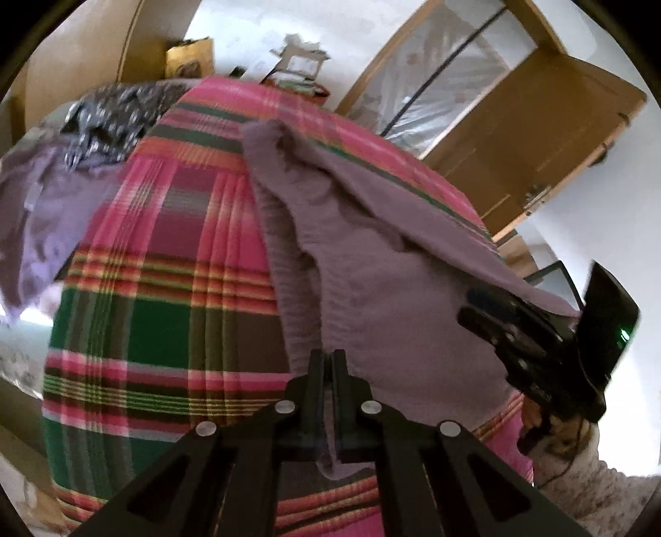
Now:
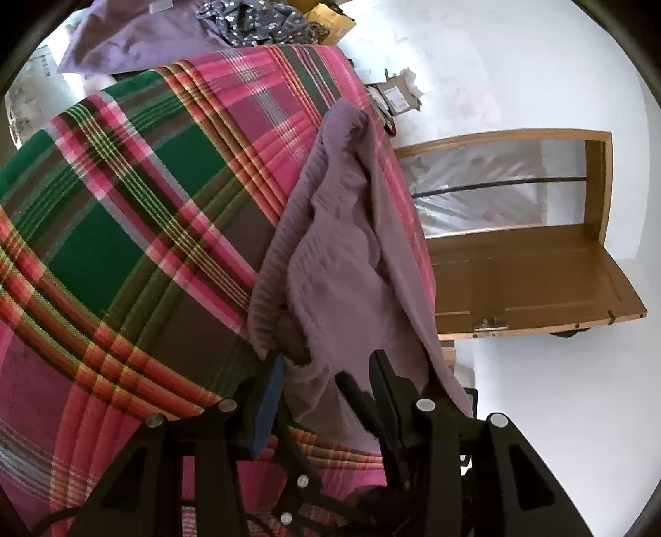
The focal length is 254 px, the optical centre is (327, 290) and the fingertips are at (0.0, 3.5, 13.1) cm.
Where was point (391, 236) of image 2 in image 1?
[392, 207]
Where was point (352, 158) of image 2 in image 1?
[301, 169]
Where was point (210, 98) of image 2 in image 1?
[127, 260]
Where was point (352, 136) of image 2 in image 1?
[283, 149]
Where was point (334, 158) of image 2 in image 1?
[284, 187]
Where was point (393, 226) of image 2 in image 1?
[388, 196]
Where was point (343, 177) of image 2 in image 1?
[307, 197]
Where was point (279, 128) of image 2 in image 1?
[211, 212]
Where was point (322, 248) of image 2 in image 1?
[345, 291]
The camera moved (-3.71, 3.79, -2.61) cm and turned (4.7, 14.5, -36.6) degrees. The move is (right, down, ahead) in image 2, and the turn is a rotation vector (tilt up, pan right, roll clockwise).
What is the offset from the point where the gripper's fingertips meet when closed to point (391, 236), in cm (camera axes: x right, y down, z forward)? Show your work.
In image 1: (392, 207)
Lens distortion: too large to triangulate
Estimated depth ≈ 29.1 cm
Right of the camera ≈ 7.5 cm
Down from the camera ≈ -6.5 cm
From the fingertips = (right, down, depth) - fingertips = (7.5, -6.5, 29.1) - (0.0, 3.5, 13.1) = (7.5, -10.0, 16.0) cm
Between the fingers? no
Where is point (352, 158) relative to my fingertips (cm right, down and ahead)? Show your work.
In image 1: (301, 169)
Lens distortion: large, but it has little effect on this depth
With the camera's turn undone = (301, 169) rotated by (-4.7, -14.5, 36.6) degrees = (312, 179)
Shift in x = 312 - 352 = -40 px
Pixels from centre = 312 - 327 = -15 px
Depth = (focal length · move right - pixels from centre · move ahead) / shift = (254 · (-3.71) - (-15) · (-2.61)) / (-40) = (-942.34 - 39.15) / (-40) = -981.49 / (-40) = 24.5 cm
Right of the camera ≈ 2.6 cm
Down from the camera ≈ -14.2 cm
From the fingertips = (right, down, depth) - fingertips = (2.6, -14.2, 24.5) - (0.0, 3.5, 13.1) = (2.6, -17.7, 11.4) cm
Between the fingers? no
